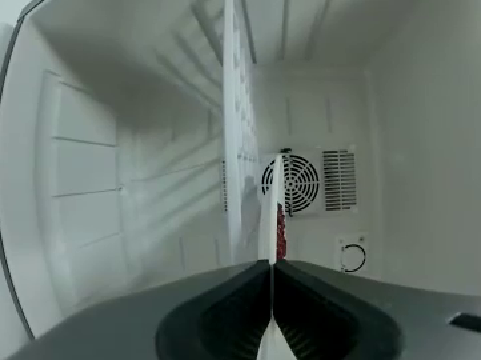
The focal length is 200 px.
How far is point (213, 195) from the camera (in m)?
0.269
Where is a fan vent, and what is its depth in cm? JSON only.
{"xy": [339, 164], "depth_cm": 27.4}
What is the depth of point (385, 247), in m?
0.252
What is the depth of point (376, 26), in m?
0.174
